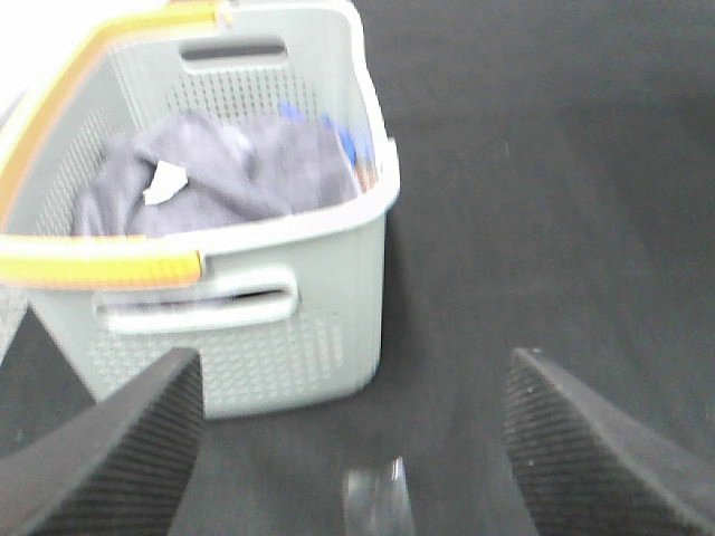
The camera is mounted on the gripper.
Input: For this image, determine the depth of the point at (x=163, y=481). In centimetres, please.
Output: approx. 9.9 cm
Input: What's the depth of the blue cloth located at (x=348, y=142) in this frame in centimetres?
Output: approx. 59.5 cm
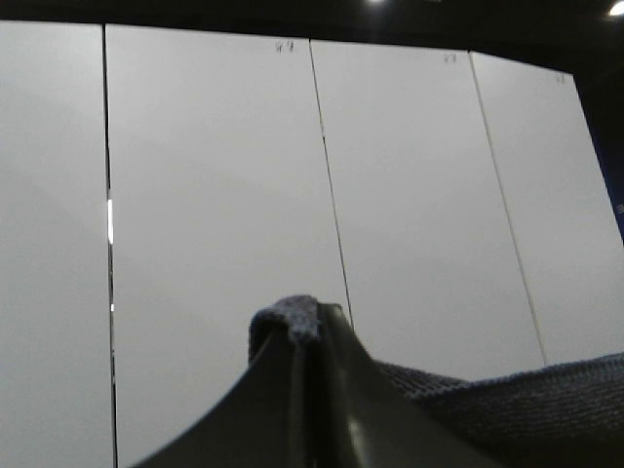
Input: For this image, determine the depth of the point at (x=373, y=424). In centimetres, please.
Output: approx. 6.9 cm
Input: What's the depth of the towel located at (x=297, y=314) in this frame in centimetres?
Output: approx. 10.8 cm
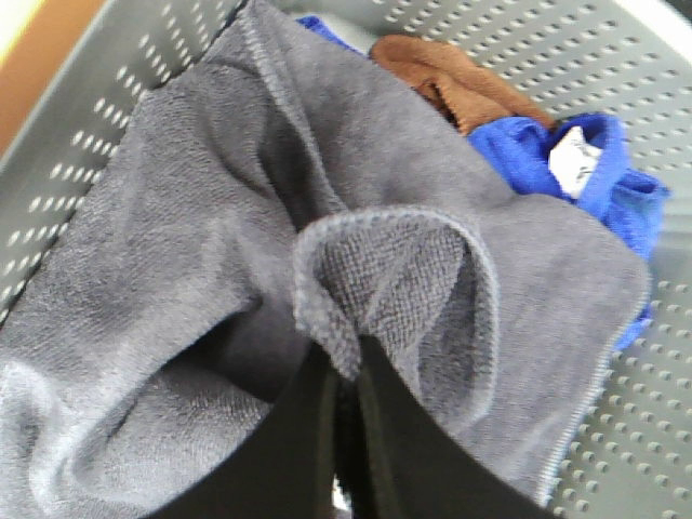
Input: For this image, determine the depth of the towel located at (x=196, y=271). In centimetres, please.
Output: approx. 16.4 cm
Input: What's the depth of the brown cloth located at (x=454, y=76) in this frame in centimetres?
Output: approx. 26.3 cm
